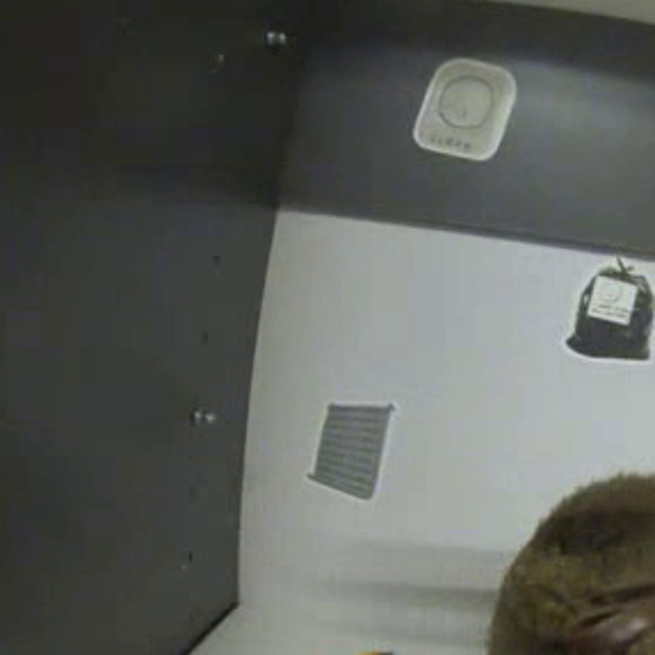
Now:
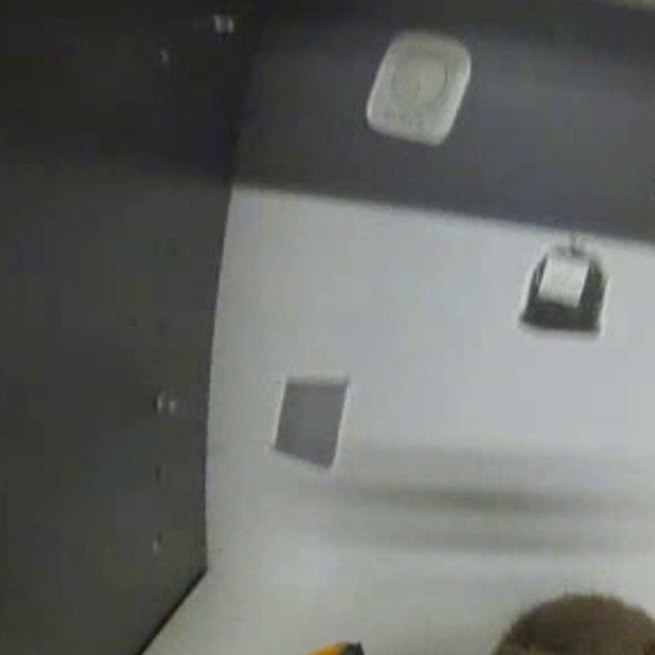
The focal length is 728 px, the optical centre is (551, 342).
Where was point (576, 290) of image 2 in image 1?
[625, 313]
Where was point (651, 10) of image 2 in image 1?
out of view
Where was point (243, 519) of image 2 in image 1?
[277, 550]
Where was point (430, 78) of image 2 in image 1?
[475, 102]
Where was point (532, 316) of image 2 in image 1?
[581, 339]
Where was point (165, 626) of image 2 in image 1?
out of view
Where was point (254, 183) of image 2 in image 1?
[299, 206]
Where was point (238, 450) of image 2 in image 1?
[275, 479]
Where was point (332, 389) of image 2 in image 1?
[374, 415]
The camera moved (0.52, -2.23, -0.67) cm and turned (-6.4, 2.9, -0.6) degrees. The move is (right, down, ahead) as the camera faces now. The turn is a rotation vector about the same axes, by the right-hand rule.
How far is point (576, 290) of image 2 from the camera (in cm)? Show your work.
In image 1: (625, 313)
Lens distortion: too large to triangulate
Depth by eye ≈ 30.0 cm
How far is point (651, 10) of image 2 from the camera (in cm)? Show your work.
In image 1: out of view, so can't triangulate
Depth by eye ≈ 27.5 cm
